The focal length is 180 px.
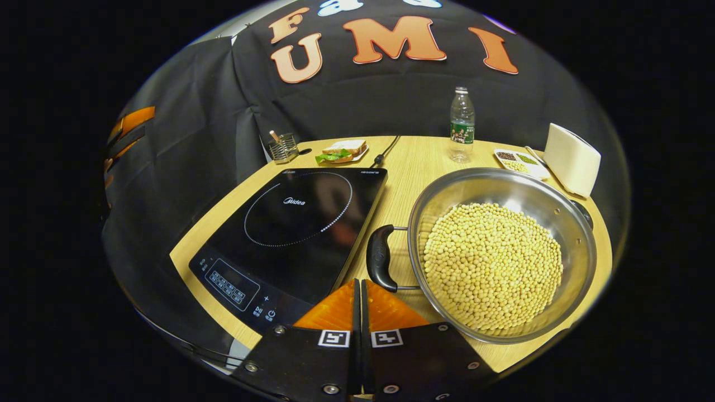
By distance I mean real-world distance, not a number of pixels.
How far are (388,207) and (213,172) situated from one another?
2.711 feet

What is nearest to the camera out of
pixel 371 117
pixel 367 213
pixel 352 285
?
pixel 352 285

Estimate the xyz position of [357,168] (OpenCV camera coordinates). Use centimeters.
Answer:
(-0.2, -8.6, 35.2)

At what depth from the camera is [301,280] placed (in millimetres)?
173

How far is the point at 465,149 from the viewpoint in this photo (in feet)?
1.231

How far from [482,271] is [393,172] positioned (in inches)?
12.51

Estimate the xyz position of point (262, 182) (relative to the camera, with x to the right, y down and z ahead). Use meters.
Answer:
(-0.309, -0.087, 0.511)

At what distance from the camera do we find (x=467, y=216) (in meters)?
0.240

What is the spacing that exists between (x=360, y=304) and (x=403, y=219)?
208 mm

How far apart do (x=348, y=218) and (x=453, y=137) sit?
0.359 metres

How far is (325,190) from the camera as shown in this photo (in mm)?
307

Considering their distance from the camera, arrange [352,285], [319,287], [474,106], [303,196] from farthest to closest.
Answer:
[474,106] > [303,196] > [319,287] > [352,285]

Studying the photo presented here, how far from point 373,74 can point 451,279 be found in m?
0.756

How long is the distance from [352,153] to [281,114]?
645 mm

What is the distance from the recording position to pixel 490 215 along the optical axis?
22.9 cm

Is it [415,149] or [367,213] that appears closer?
[367,213]

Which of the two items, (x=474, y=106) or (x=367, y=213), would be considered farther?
(x=474, y=106)

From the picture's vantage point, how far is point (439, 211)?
0.802 ft

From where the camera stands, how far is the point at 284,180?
0.374m

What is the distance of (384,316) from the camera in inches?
3.36

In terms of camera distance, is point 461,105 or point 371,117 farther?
point 371,117

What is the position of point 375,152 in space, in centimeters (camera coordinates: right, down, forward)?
(5.1, -18.6, 52.4)

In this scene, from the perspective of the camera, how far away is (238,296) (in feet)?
0.510
